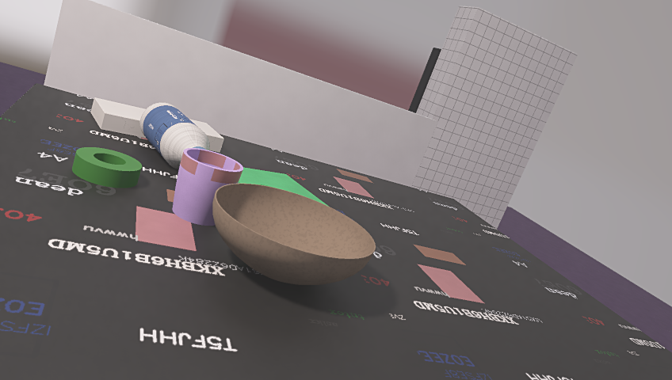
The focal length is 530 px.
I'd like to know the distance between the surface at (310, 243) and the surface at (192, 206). approximately 0.12 m
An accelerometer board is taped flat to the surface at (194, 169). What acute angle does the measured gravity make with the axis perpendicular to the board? approximately 88°
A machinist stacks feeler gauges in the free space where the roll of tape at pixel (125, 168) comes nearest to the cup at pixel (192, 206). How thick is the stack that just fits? approximately 0.05 m
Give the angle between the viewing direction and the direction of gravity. approximately 76°
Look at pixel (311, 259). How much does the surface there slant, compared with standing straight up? approximately 5°
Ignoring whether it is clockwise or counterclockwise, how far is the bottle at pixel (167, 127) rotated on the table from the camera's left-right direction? approximately 55°
